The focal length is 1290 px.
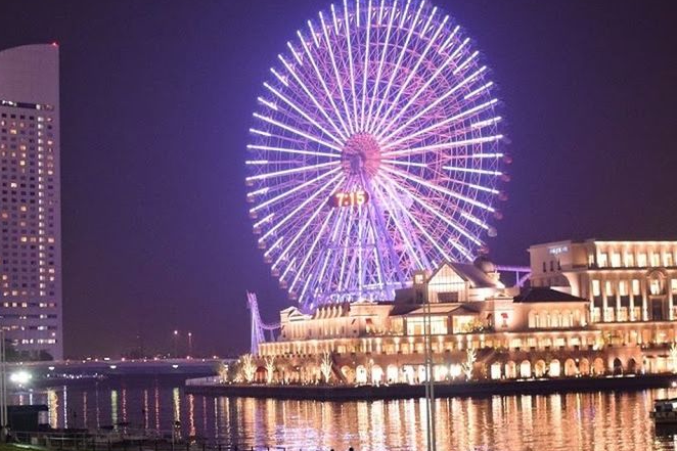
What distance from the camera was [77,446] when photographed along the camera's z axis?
6995 cm

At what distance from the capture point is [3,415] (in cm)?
7945

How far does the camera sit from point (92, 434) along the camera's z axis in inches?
3071

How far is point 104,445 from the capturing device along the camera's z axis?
232 feet

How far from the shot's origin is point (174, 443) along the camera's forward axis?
77031 millimetres
